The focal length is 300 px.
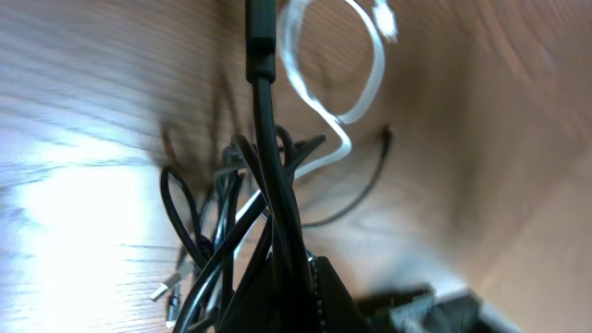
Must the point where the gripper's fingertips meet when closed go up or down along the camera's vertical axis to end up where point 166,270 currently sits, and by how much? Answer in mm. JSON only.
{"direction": "down", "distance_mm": 50}

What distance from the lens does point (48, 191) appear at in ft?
0.551

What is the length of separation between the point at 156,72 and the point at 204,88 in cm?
2.8

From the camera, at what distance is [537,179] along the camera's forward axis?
0.662 meters

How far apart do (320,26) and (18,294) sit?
0.859 ft

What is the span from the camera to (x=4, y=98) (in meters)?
0.139

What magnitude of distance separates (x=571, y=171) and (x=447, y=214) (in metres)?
0.485

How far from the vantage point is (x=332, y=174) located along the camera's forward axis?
0.288 meters

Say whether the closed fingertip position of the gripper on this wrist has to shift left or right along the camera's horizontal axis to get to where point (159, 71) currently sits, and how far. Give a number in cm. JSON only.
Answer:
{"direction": "left", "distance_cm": 7.6}

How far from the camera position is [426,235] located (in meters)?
0.488

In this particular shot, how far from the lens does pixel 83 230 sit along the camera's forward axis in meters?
0.190

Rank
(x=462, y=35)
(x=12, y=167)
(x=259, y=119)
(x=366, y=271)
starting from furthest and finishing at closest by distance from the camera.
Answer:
(x=366, y=271)
(x=462, y=35)
(x=12, y=167)
(x=259, y=119)

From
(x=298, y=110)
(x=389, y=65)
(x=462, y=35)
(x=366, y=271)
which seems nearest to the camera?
(x=298, y=110)

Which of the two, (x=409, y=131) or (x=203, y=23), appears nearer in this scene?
(x=203, y=23)

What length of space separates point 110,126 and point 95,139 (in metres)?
0.011

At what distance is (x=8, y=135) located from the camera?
146 millimetres

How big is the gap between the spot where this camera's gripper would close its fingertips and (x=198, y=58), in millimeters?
137

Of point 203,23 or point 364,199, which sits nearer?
point 203,23

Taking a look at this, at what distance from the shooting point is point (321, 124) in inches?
9.78

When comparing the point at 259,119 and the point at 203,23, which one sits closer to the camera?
the point at 259,119

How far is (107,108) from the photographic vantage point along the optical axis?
0.162 m

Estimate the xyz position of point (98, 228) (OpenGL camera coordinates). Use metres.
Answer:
(-0.130, -0.040, -0.194)

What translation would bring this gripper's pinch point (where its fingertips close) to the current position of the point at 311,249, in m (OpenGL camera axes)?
(0.016, -0.058, -0.238)

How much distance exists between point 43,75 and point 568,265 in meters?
0.988

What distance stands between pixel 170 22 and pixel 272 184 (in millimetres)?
127

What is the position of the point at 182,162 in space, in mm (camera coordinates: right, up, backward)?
(-77, 3, -202)

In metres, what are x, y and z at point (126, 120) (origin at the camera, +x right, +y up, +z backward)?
(-0.098, 0.026, -0.170)
